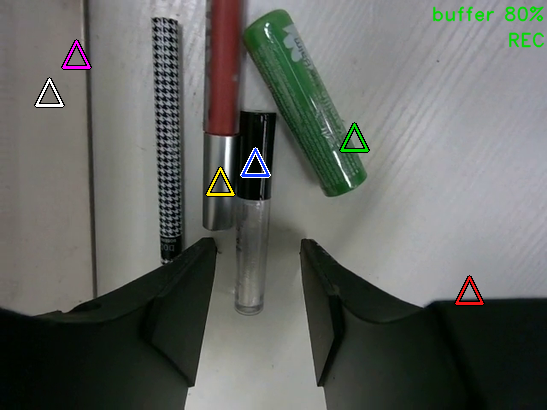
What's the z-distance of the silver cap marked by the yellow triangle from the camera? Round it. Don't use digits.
Five inches.
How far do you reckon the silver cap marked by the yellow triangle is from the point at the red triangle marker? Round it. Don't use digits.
Five inches.
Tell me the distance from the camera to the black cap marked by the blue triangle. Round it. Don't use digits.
Five inches.
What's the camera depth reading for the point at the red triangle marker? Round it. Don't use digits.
Seven inches.
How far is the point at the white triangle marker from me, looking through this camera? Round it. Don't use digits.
Five inches.
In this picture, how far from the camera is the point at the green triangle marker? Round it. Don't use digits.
Five inches.
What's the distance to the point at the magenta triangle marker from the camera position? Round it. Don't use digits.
Five inches.
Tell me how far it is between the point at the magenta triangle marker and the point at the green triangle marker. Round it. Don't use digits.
Four inches.
